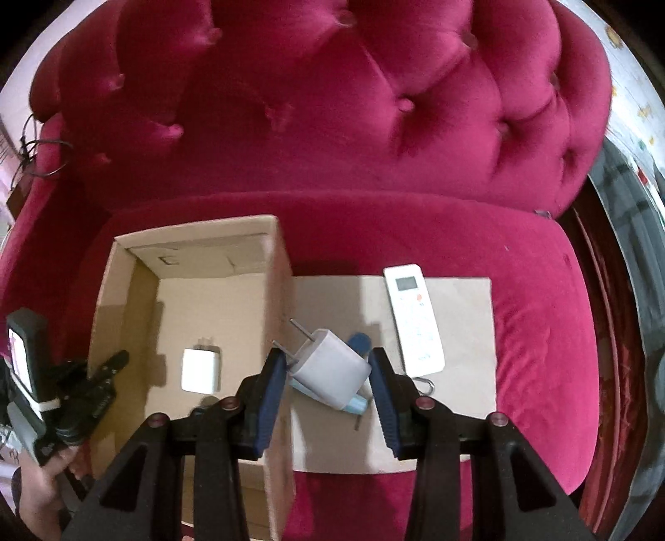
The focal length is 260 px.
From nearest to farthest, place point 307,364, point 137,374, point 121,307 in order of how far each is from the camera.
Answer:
1. point 307,364
2. point 121,307
3. point 137,374

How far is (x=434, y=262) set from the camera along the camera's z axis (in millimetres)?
331

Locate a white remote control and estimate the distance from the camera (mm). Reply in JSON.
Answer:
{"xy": [413, 318], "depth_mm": 282}

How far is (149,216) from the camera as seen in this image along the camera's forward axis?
394mm

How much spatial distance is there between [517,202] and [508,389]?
1.139 ft

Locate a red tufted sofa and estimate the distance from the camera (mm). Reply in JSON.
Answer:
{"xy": [375, 124], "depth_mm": 300}

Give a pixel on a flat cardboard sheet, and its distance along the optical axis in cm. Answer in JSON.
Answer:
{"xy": [456, 333], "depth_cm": 29.0}

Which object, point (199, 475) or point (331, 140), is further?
point (331, 140)

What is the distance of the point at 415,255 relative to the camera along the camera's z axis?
1.104ft

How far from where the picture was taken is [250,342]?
293 millimetres

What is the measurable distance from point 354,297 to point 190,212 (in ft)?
1.070

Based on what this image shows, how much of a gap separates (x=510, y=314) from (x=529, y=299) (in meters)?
0.055

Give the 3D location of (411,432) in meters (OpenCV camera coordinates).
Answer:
(0.025, 0.044, 0.066)

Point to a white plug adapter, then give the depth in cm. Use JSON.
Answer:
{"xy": [330, 371], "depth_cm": 11.1}

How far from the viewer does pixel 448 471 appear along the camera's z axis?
4.5cm

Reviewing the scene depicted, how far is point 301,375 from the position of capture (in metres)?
0.107

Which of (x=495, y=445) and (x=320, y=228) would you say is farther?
(x=320, y=228)

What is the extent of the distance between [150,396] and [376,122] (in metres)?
0.489

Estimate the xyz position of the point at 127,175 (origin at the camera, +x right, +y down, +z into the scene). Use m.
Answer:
(-0.383, -0.214, 0.342)

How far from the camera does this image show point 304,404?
0.269m

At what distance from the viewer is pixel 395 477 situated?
9.12 inches
